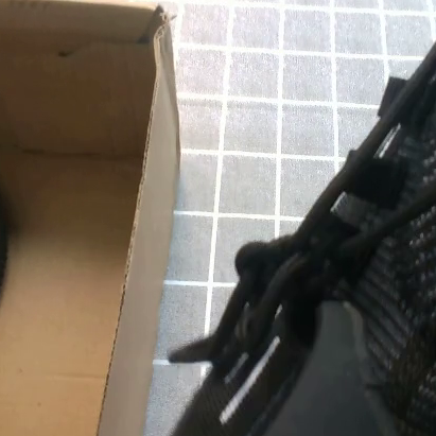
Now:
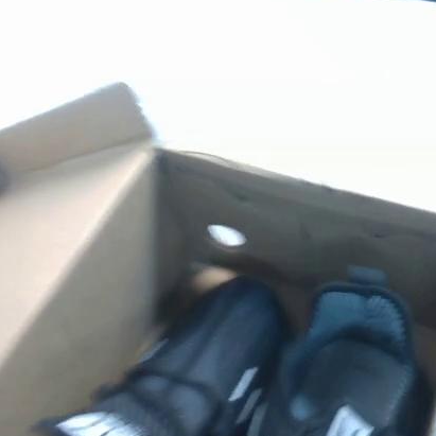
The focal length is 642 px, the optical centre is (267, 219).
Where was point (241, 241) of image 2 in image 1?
out of view
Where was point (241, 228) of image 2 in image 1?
out of view
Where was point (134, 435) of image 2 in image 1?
out of view
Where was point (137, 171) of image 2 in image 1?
out of view
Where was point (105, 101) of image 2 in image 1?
out of view
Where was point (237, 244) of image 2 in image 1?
out of view
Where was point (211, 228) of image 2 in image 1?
out of view
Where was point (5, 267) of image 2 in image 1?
out of view
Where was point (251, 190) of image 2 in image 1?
out of view
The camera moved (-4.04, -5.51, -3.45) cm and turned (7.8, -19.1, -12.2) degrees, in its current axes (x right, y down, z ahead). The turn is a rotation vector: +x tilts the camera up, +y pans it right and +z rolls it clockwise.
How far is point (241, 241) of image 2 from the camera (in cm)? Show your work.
In image 1: out of view, so can't triangulate
Estimated depth ≈ 45.7 cm
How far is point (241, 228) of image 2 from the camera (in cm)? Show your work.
In image 1: out of view, so can't triangulate
Estimated depth ≈ 44.4 cm
